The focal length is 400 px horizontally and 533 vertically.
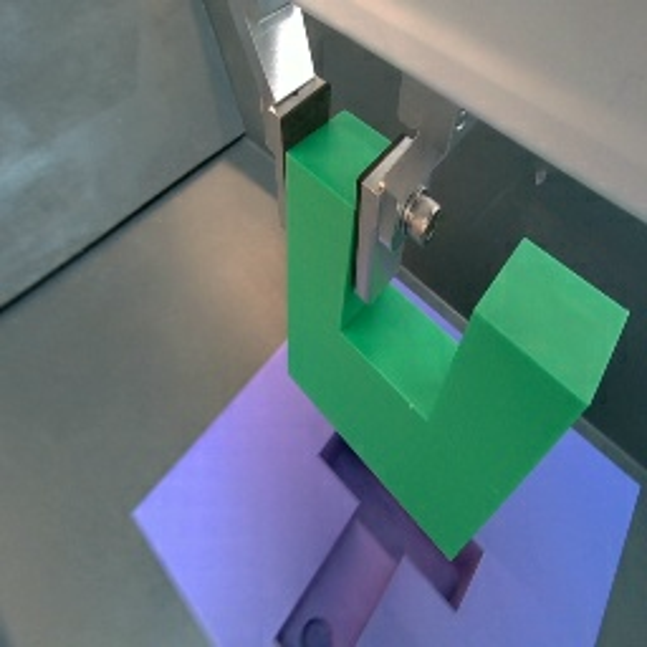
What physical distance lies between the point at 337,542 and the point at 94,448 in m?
0.198

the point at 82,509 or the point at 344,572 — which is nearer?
the point at 344,572

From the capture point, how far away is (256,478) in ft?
0.816

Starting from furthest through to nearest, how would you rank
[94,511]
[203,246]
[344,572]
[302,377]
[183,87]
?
[183,87]
[203,246]
[94,511]
[344,572]
[302,377]

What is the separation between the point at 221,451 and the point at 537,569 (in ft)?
0.655

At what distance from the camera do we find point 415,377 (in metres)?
0.145

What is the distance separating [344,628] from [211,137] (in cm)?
41.1

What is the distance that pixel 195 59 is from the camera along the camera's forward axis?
0.463 metres

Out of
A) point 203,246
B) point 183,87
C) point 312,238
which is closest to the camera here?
point 312,238

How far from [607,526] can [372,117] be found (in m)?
0.309

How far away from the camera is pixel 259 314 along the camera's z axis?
374 mm

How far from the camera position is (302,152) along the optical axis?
0.428 feet

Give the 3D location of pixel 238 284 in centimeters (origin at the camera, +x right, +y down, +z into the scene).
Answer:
(-7.7, -2.9, 39.0)

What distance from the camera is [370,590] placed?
24.1 cm

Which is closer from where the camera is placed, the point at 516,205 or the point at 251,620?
the point at 251,620

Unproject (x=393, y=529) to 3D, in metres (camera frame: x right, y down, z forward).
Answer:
(0.054, 0.108, 0.275)

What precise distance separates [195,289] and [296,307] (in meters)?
0.244

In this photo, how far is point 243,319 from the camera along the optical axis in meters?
0.371

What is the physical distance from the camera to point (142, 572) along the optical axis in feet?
0.884

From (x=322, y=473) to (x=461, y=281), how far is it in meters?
0.216

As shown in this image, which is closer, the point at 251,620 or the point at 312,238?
the point at 312,238

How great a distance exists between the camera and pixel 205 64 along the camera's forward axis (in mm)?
469

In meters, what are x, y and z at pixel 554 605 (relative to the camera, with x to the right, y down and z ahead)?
(0.136, 0.121, 0.223)
